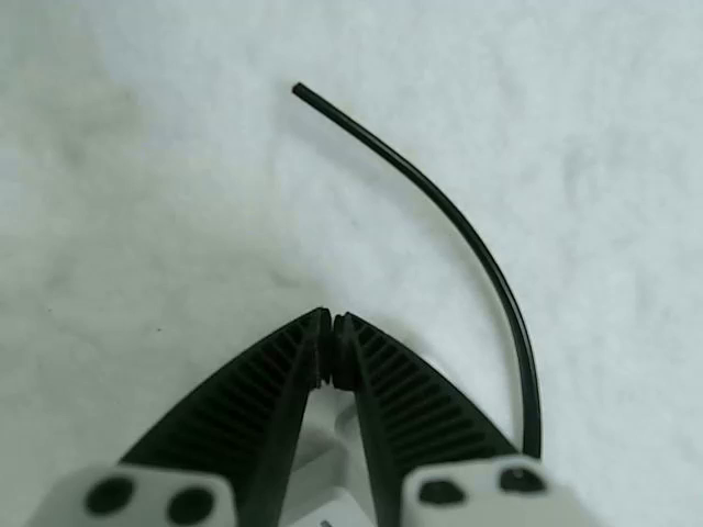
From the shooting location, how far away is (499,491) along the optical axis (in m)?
0.07

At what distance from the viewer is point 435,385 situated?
0.343 feet

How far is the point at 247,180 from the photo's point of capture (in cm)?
13.8

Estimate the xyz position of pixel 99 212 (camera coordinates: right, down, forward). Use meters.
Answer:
(-0.074, -0.014, 0.140)

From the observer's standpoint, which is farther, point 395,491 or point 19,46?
point 19,46

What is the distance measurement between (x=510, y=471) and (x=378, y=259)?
7.2cm

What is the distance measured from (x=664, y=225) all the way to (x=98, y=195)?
0.15m

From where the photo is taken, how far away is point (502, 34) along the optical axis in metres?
0.13

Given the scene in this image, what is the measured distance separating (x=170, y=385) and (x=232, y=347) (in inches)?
0.84

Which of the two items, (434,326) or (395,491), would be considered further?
(434,326)

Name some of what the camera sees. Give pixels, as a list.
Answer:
- black cord (443, 202)

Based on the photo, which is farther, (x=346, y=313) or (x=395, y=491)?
(x=346, y=313)

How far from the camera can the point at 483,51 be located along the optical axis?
129 mm

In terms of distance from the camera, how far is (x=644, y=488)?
0.463 ft

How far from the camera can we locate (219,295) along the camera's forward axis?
0.463ft

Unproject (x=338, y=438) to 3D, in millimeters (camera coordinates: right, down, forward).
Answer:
(-6, 50, 142)

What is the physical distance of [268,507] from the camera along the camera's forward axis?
88 millimetres

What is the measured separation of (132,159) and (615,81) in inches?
5.17
